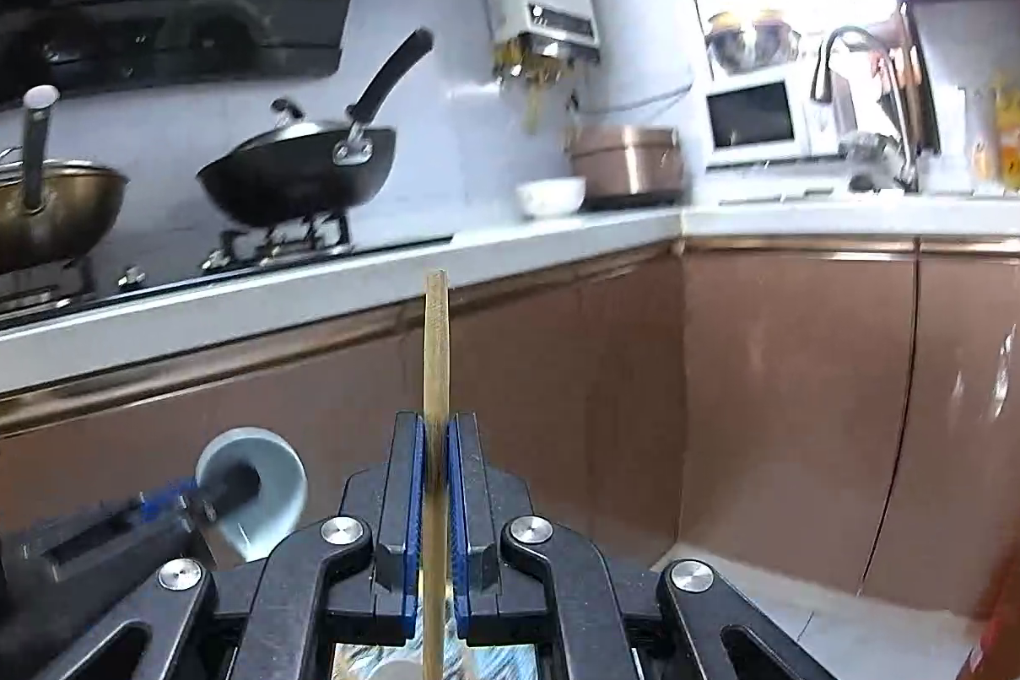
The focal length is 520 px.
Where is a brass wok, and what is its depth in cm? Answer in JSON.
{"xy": [27, 218], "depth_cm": 46.2}
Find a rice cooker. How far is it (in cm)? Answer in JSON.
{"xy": [626, 168], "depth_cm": 124.4}
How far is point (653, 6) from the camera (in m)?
1.32
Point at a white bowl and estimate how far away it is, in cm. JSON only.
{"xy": [550, 197], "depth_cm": 122.6}
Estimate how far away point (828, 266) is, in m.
0.66
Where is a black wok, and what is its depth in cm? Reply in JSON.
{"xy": [297, 176], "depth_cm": 67.8}
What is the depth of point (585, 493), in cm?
75.8
